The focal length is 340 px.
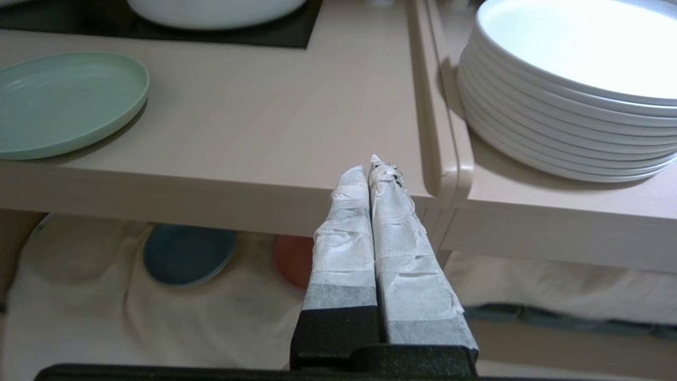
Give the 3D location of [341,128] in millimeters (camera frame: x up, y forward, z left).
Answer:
(58, 315, 0)

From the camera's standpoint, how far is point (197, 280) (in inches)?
24.01

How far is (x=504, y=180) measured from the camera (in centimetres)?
28.5

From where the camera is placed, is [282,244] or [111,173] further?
[282,244]

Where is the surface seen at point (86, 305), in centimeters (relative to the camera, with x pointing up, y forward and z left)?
(-21.9, 64.9, 49.2)

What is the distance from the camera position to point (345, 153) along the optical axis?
294mm

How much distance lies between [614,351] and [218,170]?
801 millimetres

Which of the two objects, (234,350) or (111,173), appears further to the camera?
(234,350)

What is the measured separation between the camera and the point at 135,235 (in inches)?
26.70

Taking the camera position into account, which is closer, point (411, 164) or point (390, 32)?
point (411, 164)

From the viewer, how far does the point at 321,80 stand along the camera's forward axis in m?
0.364

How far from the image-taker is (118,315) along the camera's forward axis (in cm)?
65.1

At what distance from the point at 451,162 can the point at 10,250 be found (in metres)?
0.869

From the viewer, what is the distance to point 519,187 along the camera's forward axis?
0.919 feet

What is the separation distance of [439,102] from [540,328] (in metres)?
0.603

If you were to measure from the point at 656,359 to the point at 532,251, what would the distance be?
611mm

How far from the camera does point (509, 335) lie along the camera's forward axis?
676mm

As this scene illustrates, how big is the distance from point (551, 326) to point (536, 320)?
0.037 m

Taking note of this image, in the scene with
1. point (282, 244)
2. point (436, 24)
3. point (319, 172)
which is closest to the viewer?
point (319, 172)

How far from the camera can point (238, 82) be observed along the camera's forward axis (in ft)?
1.187

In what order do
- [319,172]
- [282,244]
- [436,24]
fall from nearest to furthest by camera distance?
[319,172] < [436,24] < [282,244]

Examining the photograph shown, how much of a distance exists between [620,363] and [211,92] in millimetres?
842

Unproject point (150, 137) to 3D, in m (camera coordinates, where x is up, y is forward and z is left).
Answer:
(0.049, 0.306, 0.173)
